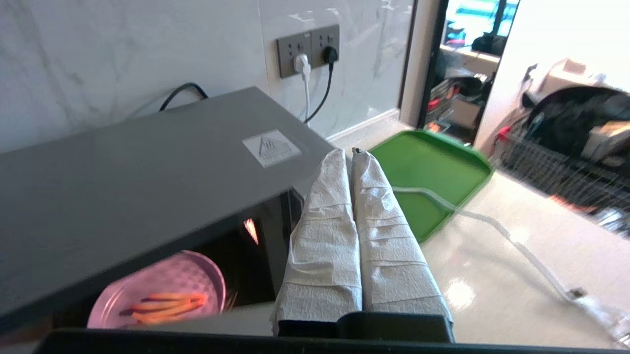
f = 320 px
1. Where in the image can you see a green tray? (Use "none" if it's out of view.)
x=433, y=171
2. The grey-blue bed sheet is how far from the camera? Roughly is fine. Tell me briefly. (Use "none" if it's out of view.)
none
